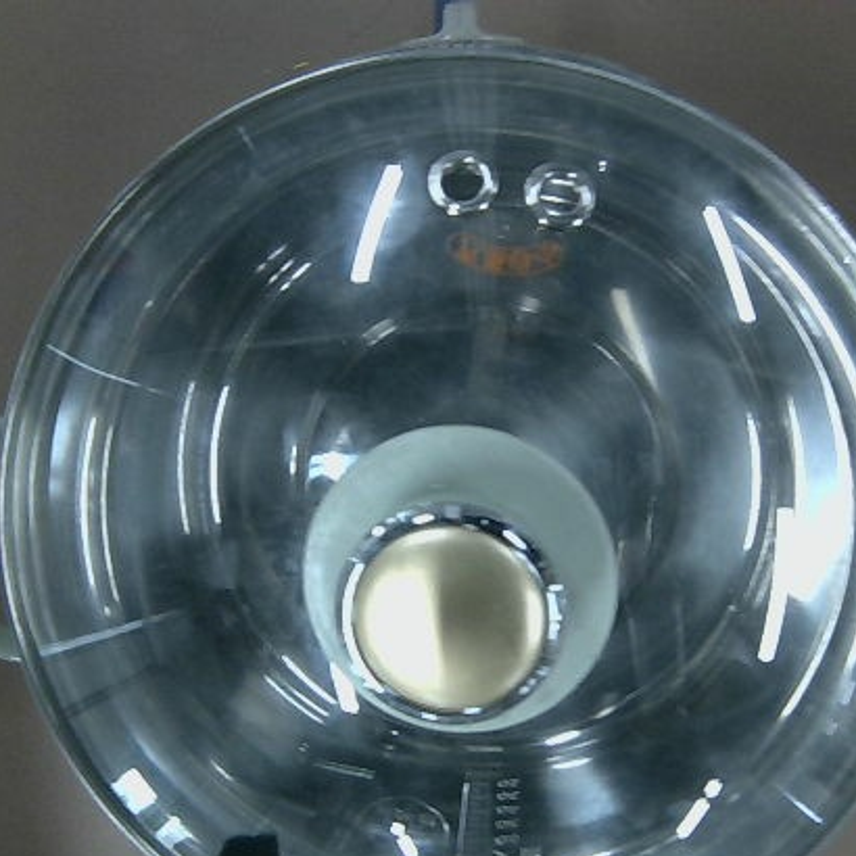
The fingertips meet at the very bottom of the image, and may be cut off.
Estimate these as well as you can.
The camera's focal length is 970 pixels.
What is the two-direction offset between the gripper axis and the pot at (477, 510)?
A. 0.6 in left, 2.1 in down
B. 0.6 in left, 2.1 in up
B
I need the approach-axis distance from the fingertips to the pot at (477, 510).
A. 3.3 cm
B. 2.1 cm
A
